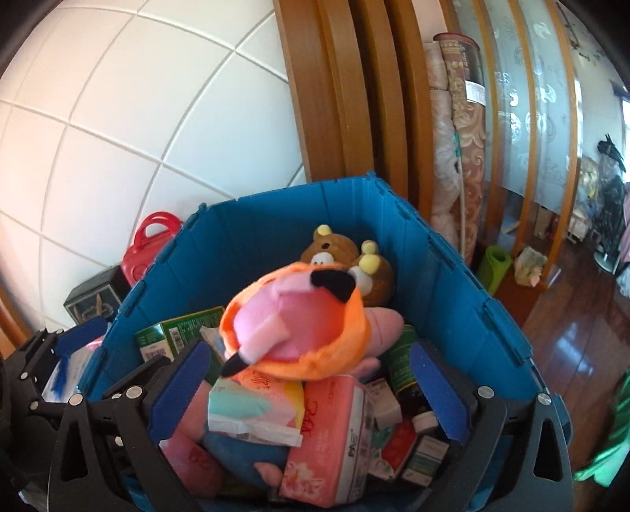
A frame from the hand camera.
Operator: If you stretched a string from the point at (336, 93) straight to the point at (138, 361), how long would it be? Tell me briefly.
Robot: ~0.748 m
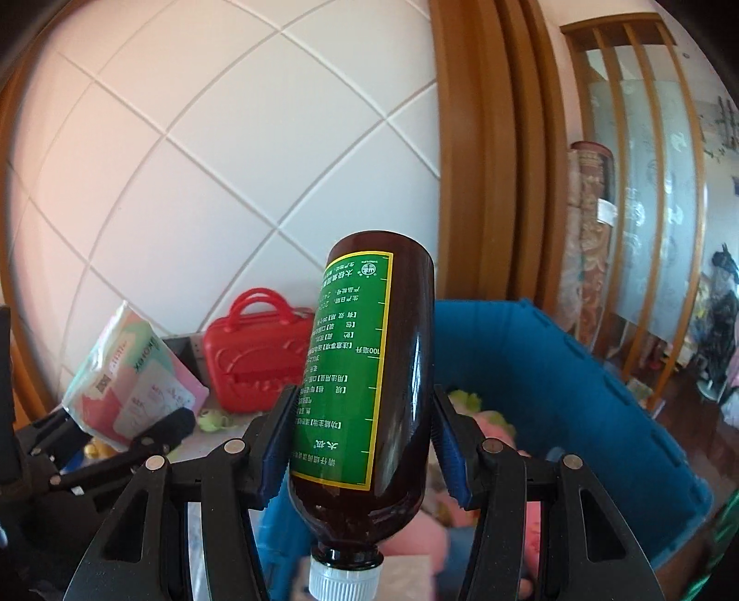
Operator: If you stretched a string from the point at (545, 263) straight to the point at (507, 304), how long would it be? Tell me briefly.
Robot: ~0.398 m
